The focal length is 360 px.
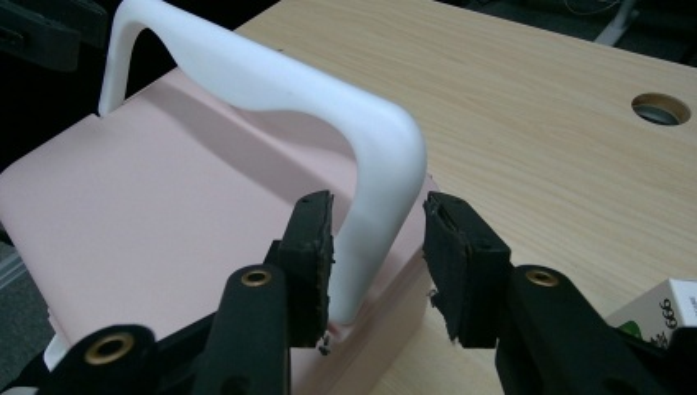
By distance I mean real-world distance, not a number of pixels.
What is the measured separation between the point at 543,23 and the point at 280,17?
1.439 meters

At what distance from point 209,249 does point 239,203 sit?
0.086 feet

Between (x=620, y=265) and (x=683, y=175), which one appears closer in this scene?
(x=620, y=265)

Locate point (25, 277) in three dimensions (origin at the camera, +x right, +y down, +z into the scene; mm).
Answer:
(-944, 232, 1040)

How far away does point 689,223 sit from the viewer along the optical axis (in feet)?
0.951

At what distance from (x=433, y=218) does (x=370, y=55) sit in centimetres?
43.3

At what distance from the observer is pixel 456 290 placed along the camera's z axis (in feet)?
0.252

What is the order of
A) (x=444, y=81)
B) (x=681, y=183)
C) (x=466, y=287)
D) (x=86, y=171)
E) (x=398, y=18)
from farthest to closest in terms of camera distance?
(x=398, y=18) → (x=444, y=81) → (x=681, y=183) → (x=86, y=171) → (x=466, y=287)

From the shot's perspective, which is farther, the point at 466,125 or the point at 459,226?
the point at 466,125

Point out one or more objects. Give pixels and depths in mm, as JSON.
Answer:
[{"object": "small white carton", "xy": [663, 306], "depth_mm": 183}, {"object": "leg", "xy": [373, 239], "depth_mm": 102}]

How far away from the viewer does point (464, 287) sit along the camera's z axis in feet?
0.240

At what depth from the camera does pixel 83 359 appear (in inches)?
2.09

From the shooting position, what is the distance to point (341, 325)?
0.443 ft

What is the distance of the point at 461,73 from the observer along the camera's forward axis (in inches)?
16.98

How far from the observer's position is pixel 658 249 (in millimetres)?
280

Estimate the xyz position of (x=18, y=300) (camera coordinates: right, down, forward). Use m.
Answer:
(-0.926, 0.288, 1.001)

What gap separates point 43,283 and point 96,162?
0.229 feet

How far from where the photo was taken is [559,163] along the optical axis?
338 mm
